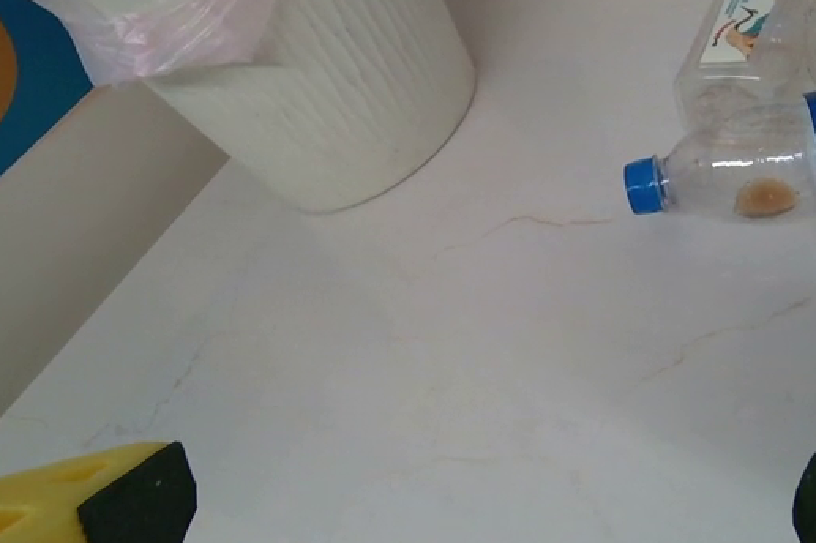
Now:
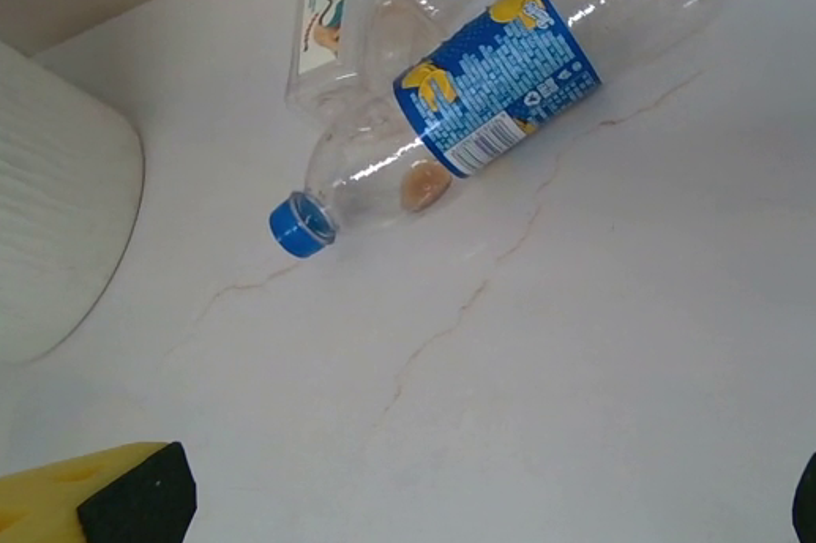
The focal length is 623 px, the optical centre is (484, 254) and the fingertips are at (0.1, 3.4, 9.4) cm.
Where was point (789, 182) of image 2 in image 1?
out of view
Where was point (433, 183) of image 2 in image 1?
[783, 198]
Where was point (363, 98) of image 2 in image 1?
[747, 103]
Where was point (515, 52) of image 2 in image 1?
out of view
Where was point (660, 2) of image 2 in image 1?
out of view
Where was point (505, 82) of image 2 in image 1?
out of view
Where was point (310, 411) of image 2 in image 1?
[578, 344]
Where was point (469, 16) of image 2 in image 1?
out of view
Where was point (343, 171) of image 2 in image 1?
[710, 155]
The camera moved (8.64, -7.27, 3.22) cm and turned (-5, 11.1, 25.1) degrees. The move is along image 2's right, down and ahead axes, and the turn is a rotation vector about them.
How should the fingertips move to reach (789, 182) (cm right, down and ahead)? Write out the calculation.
Same point in image 1: out of view, so can't triangulate
Depth ≈ 23.8 cm
Right of the camera ≈ 11.8 cm
Down from the camera ≈ -2.8 cm
From the fingertips = (right, down, depth) − fingertips = (11.8, -2.8, 23.8) − (0.1, 3.4, 9.4) = (11.7, -6.2, 14.4) cm
Is that point where the fingertips would close? no
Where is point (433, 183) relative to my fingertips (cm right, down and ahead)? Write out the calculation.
Same point in image 1: (783, 198)
Lens distortion: small
With the camera's turn undone = (783, 198) rotated by (5, -11.1, -25.1) degrees = (593, 58)
Disparity in x = 593 − 433 = 160 px
Pixels from centre = 593 − 484 = 109 px
Depth = (focal length × move right − pixels from centre × move ahead) ÷ disparity = (623 × 8.64 − 109 × 3.22) ÷ 160 = (5382.72 − 350.98) ÷ 160 = 5031.74 ÷ 160 = 31.4 cm
Right of the camera = (x − centre x) × depth ÷ focal length = (433 − 484) × 31.4 ÷ 623 = -2.6 cm
Down from the camera = (y − centre y) × depth ÷ focal length = (183 − 254) × 31.4 ÷ 623 = -3.6 cm
From the fingertips = (right, down, depth) − fingertips = (-2.6, -3.6, 31.4) − (0.1, 3.4, 9.4) = (-2.7, -7.0, 22.0) cm
Is that point where the fingertips would close? no
